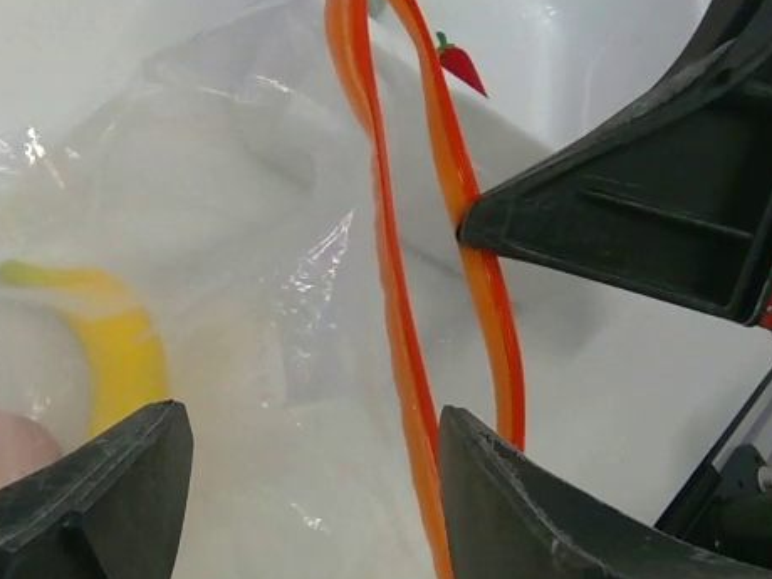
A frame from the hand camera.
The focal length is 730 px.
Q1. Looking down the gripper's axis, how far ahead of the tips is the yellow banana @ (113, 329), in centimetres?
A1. 15.7

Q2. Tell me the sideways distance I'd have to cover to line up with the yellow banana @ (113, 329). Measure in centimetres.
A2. 11.1 to the left

